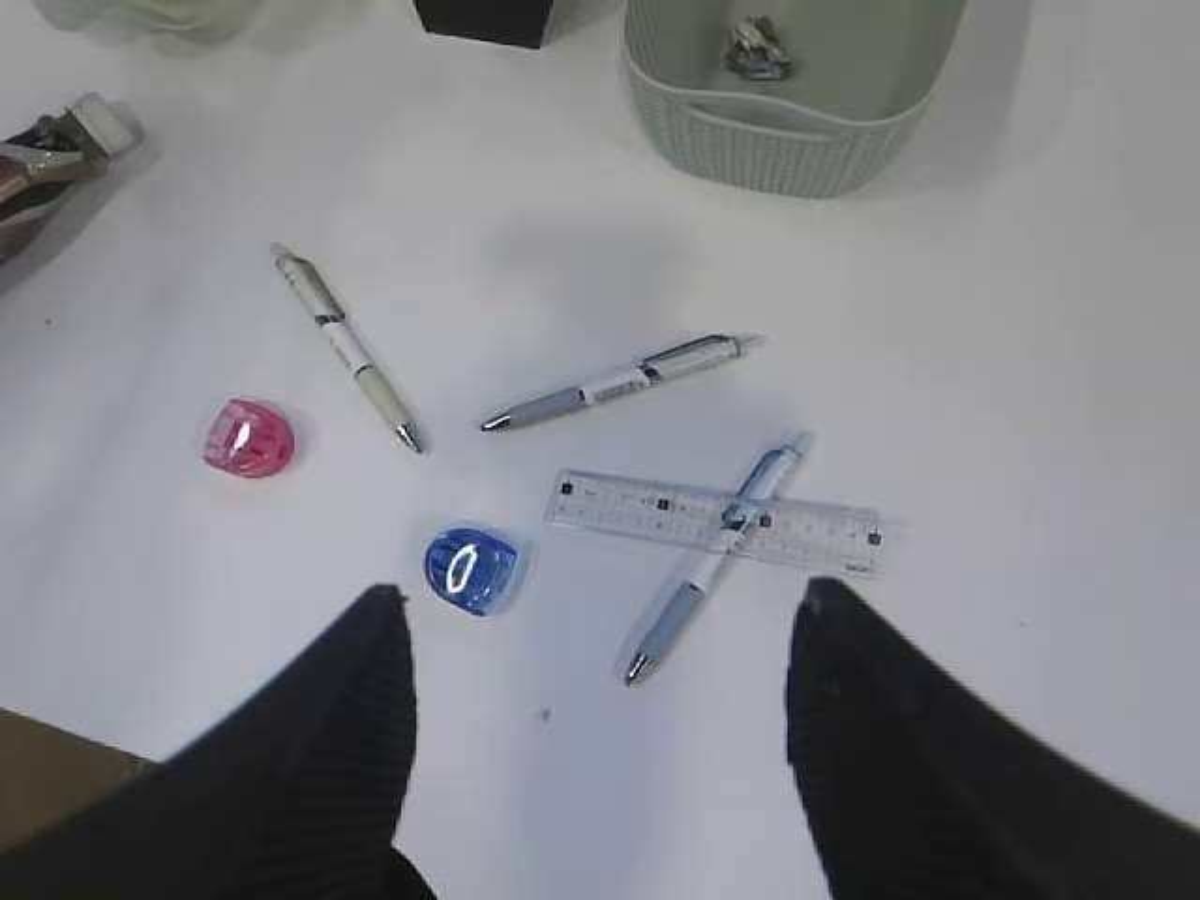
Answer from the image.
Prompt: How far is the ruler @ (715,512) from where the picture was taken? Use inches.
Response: 17.6 in

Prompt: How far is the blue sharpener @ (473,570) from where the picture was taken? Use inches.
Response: 17.1 in

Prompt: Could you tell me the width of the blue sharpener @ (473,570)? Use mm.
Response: 47 mm

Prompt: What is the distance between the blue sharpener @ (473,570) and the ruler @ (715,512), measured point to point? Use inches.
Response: 4.7 in

